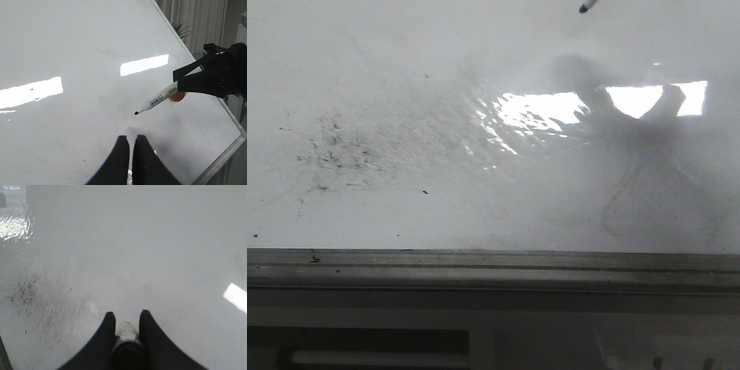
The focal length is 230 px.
how much do we shift the wrist sideways to center the fingers on the white marker at pixel (157, 101)
Right: 1.7 inches.
Compute the depth of the white marker at pixel (157, 101) in camera coordinates.
14.3 inches.
